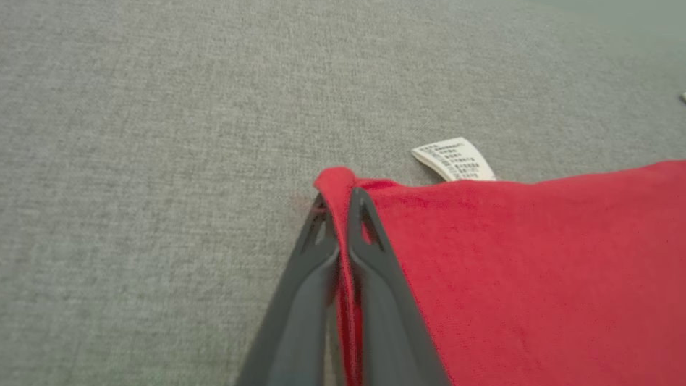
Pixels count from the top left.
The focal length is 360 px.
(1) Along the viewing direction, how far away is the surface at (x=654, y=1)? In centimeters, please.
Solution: The surface at (x=654, y=1) sits about 58.5cm away.
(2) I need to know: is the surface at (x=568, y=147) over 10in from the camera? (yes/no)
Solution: No.
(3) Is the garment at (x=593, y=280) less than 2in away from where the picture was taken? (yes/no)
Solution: No.
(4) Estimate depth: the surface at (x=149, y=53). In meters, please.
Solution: It's roughly 0.137m from the lens.
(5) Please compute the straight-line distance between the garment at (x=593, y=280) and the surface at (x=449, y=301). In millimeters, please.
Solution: About 56mm apart.
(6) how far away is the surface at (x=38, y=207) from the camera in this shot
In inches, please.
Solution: Roughly 3.8in.
